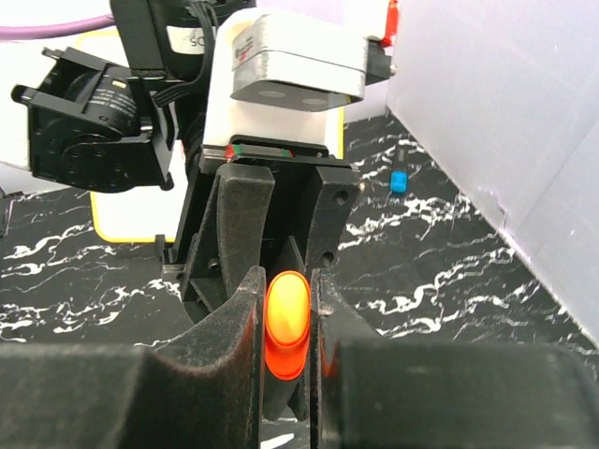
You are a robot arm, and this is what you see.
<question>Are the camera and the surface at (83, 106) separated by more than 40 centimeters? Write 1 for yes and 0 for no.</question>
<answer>0</answer>
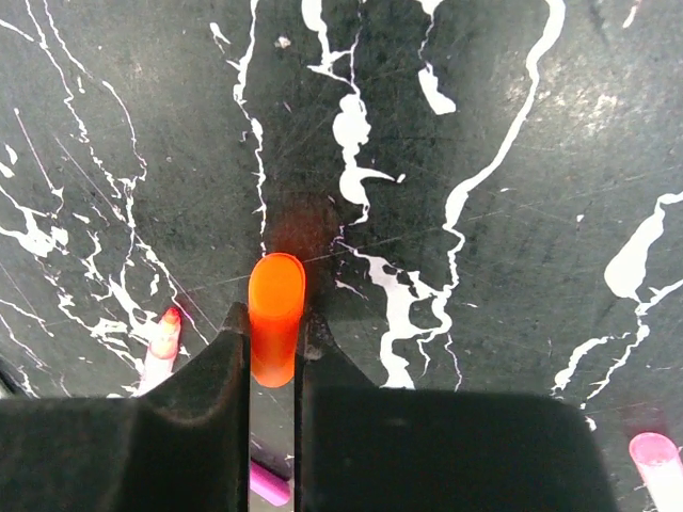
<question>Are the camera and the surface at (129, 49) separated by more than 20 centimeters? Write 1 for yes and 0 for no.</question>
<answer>0</answer>
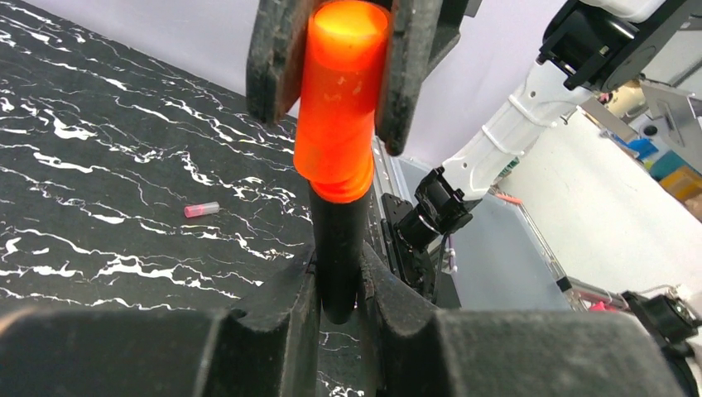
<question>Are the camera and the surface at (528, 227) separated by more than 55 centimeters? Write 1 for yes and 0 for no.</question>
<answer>1</answer>
